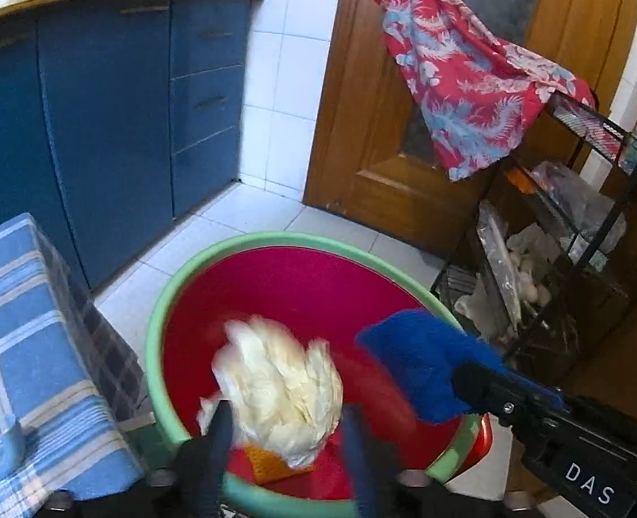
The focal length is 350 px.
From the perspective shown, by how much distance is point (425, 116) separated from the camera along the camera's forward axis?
0.826 meters

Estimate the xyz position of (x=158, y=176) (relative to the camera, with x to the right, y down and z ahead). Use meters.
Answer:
(-0.456, -0.255, 0.932)

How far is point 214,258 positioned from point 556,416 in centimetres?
25.5

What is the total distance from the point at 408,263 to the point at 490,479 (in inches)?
29.82

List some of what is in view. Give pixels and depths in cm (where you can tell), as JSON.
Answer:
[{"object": "wooden door", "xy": [356, 103], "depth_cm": 105.1}, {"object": "black wire rack", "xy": [583, 228]}, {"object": "red flowered cloth", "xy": [464, 80], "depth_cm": 68.8}, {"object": "basin", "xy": [186, 296], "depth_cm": 25.2}, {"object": "crumpled white wad", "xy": [283, 381]}]

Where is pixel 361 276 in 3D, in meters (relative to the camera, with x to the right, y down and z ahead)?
(0.042, 0.017, 0.337)

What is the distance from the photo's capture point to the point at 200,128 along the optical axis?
3.375ft

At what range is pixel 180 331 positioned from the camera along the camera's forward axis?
243 mm

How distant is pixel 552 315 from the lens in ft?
2.316

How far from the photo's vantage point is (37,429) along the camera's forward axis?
127 mm

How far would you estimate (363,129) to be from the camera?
3.606ft

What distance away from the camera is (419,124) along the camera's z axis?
1023 millimetres

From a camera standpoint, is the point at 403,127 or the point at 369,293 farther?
the point at 403,127

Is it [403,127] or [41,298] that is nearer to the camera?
[41,298]

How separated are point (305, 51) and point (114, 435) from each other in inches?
46.71

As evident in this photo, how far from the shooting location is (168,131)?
0.894 m

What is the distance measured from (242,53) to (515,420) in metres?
1.260

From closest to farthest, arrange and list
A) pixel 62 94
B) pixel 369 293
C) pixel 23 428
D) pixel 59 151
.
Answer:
1. pixel 23 428
2. pixel 369 293
3. pixel 62 94
4. pixel 59 151
